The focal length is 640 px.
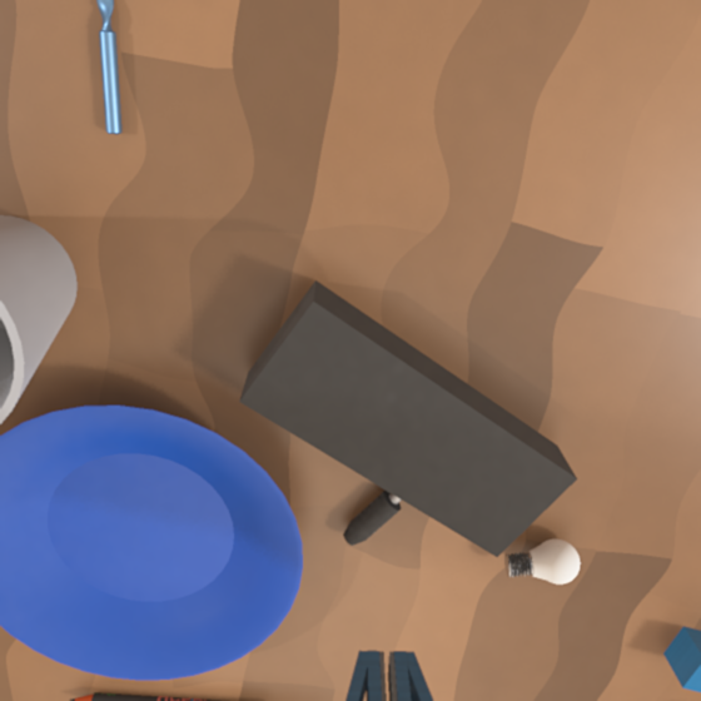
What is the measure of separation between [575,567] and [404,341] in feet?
0.470

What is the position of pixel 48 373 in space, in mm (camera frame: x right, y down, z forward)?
(-136, 10, 287)

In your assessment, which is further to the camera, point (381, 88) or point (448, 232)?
point (448, 232)

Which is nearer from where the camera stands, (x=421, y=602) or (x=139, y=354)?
(x=139, y=354)

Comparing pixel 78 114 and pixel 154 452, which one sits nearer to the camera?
pixel 78 114

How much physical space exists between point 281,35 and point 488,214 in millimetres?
106

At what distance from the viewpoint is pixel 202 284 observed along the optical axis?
27.1 centimetres

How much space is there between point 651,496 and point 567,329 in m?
0.106

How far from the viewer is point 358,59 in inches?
9.36

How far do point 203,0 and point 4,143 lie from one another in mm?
95

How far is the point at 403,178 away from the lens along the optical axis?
25.5cm

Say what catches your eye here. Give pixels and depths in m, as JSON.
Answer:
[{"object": "plug", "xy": [372, 518], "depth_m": 0.308}, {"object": "bulb", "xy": [545, 562], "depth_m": 0.314}, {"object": "block", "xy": [404, 422], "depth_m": 0.268}, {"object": "plate", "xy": [140, 543], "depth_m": 0.321}]

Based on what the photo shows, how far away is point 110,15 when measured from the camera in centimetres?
22.6

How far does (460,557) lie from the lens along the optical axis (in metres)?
0.333

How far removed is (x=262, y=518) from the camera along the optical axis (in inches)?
11.98

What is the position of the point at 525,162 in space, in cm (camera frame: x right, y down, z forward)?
(7.0, -7.5, 25.4)

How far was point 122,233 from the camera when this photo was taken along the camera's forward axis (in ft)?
0.860

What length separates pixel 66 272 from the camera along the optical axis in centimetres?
25.7
